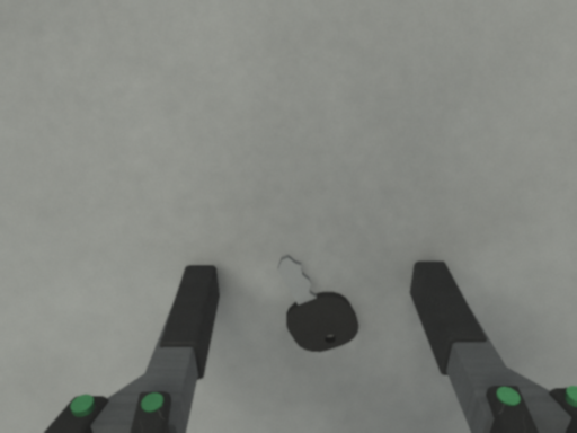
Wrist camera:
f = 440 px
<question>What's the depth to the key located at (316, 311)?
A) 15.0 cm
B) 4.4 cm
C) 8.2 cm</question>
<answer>A</answer>
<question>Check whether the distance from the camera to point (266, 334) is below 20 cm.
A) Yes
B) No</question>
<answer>A</answer>
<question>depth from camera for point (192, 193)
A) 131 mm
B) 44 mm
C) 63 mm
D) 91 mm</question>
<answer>A</answer>
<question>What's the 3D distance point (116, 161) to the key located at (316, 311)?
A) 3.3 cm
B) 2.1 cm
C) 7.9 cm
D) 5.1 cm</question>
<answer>C</answer>
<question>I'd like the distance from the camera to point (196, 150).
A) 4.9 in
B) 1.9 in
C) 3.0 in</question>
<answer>A</answer>
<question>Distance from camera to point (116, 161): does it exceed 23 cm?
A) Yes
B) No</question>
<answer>B</answer>
